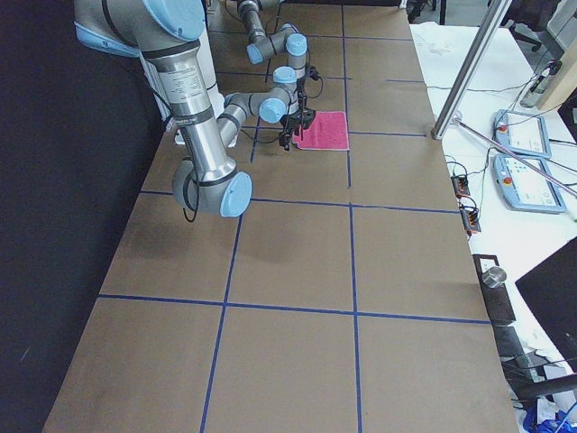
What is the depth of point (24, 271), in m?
0.84
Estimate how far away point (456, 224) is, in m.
1.19
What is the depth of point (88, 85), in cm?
102.4
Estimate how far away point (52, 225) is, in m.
0.93
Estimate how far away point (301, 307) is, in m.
1.01
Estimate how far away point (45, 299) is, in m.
0.93
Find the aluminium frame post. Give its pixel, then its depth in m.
(493, 14), 1.024 m
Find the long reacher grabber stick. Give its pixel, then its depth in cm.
(545, 176), 142.4 cm
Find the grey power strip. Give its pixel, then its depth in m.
(532, 96), 1.668 m
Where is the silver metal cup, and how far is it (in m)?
(494, 276), 1.084 m
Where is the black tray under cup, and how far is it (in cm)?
(499, 307), 105.5 cm
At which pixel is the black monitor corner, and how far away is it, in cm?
(549, 289), 89.0 cm
